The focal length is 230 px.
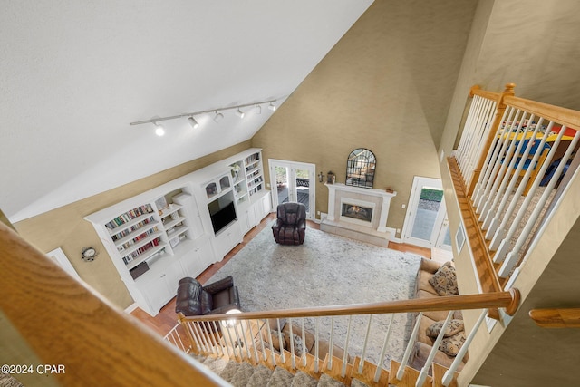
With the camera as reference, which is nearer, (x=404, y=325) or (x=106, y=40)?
(x=106, y=40)

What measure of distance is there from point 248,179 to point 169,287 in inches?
126

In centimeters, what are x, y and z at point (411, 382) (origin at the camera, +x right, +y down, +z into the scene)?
(75, 116, 144)

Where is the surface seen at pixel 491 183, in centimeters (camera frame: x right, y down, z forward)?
(142, -7, 165)

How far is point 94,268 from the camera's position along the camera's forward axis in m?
3.69

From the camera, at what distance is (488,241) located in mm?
1479

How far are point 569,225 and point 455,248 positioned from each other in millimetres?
1490

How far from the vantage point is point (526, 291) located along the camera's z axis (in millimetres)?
945

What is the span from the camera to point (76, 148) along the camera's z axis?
2.31 m

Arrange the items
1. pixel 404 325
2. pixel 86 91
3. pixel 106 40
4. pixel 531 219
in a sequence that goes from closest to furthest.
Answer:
1. pixel 531 219
2. pixel 106 40
3. pixel 86 91
4. pixel 404 325

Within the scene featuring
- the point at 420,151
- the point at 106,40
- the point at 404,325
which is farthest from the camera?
the point at 420,151

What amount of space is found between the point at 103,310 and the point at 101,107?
2.33 metres

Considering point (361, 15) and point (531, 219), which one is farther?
point (361, 15)

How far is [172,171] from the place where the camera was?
464 centimetres

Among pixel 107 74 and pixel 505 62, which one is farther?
pixel 505 62

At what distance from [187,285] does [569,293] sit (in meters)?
4.09

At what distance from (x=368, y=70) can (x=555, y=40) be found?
2491 millimetres

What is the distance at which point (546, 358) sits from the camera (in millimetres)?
1045

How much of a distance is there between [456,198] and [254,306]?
3.72m

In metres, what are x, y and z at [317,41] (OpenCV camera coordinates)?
(0.42, -2.30, 3.53)

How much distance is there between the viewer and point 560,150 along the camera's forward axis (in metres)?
2.02

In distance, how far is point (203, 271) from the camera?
5207mm

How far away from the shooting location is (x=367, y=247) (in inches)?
221
